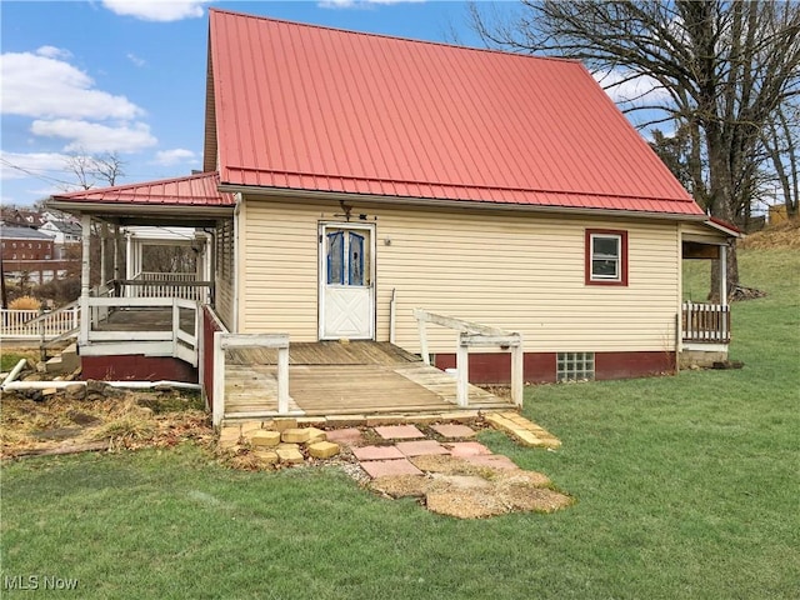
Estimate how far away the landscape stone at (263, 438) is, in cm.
603.1
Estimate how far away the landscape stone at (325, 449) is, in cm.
585.2
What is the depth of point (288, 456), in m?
5.738
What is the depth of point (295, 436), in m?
6.170
